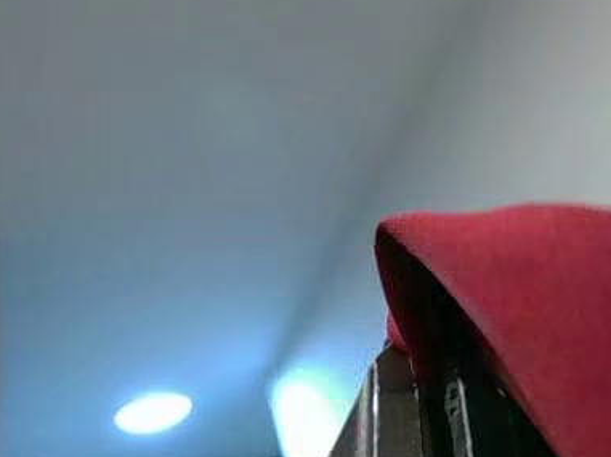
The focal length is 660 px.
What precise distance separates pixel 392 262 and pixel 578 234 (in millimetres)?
26

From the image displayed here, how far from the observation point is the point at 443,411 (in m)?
0.078

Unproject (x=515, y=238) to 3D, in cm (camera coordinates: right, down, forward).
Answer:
(2.6, 0.1, 7.9)

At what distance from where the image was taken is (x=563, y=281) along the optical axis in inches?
2.77

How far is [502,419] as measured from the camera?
0.234ft

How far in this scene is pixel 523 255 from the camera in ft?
0.248

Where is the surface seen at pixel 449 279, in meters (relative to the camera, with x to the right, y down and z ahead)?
(0.018, 0.006, 0.078)

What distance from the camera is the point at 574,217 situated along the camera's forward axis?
0.258 feet

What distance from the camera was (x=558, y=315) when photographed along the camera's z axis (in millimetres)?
67

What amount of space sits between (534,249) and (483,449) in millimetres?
25

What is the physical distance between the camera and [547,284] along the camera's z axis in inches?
2.78

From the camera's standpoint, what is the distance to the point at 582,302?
0.222 feet

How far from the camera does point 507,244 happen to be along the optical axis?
0.079 m

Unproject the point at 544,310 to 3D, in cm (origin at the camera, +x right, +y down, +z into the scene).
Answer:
(2.6, 0.9, 6.8)
